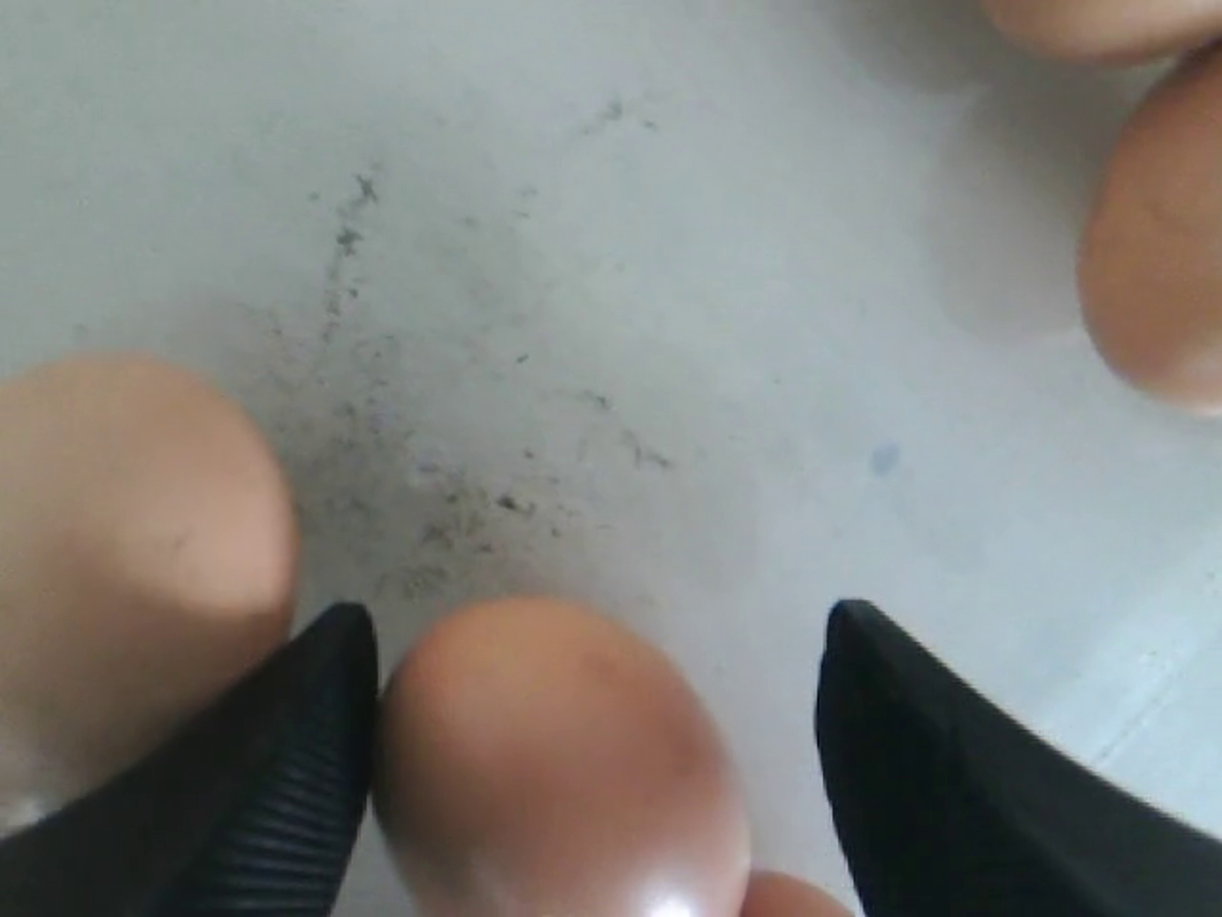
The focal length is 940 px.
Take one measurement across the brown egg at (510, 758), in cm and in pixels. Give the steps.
Actual size ≈ 4.0 cm
Opposite edges: (379, 758), (726, 758)
Apparent size = 726 - 379 = 347 px
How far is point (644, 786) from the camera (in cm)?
9.8
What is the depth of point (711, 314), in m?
0.139
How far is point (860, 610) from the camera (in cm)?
11.5
